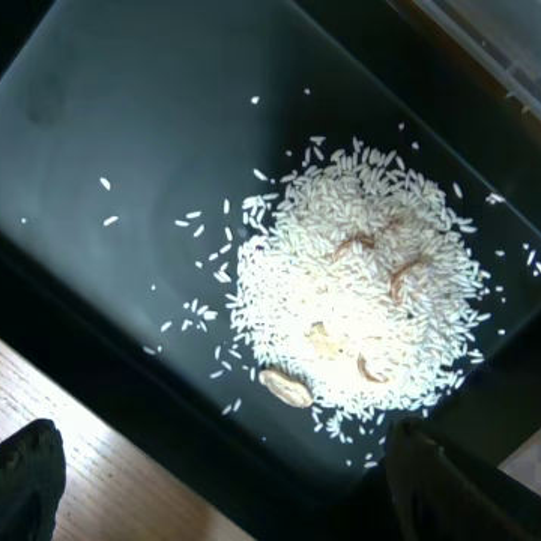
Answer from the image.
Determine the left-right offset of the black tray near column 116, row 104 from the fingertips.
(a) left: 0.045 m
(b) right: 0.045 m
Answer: a
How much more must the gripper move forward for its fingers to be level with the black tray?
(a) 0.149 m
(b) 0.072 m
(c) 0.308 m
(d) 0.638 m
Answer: a
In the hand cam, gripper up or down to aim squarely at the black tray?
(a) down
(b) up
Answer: b
